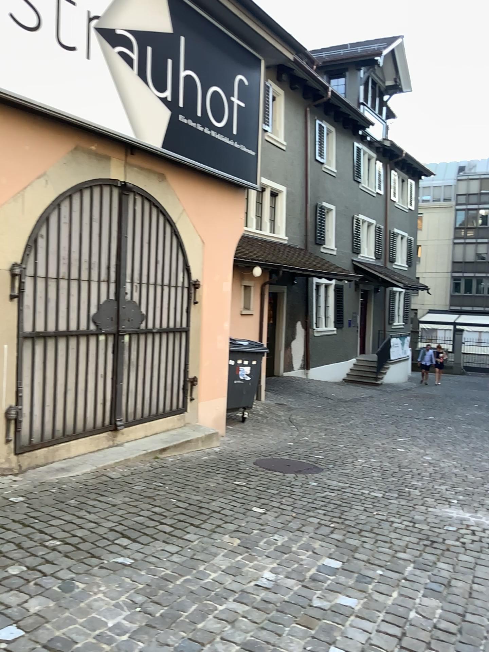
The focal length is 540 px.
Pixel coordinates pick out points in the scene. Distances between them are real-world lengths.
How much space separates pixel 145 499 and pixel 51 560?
119 cm

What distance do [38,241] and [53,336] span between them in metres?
0.84

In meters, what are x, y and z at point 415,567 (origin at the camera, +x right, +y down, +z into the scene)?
(1.04, 1.51, 3.28)

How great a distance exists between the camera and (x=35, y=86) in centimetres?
425

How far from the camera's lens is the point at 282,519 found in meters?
3.93

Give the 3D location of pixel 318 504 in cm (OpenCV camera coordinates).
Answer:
(60, 149, 435)

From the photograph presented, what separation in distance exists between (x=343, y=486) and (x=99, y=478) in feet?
7.03

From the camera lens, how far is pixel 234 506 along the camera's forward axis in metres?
4.10

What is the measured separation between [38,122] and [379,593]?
428 cm

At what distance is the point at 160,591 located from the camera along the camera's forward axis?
271 centimetres

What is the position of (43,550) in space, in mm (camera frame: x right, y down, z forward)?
(-1117, 1291, 3025)

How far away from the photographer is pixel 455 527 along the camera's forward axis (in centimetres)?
402

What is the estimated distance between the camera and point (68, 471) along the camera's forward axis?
459 centimetres

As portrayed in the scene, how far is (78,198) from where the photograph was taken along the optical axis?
196 inches

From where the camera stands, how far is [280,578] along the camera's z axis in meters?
2.97

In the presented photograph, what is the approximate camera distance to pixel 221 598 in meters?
2.69
